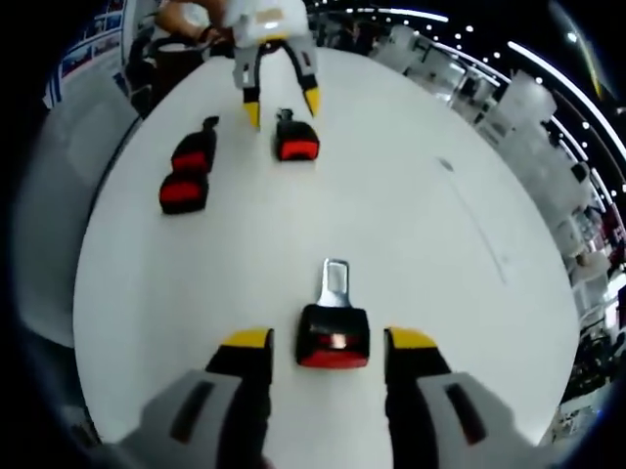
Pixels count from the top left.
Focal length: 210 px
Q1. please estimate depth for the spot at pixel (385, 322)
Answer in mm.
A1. 165 mm.

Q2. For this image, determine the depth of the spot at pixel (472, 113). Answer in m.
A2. 2.852 m.

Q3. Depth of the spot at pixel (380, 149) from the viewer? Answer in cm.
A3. 30.5 cm.

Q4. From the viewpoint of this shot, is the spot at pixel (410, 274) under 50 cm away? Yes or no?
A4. Yes.

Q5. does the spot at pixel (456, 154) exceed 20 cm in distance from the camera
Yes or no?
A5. Yes.

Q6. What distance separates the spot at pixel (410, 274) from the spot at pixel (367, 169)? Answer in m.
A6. 0.152 m.

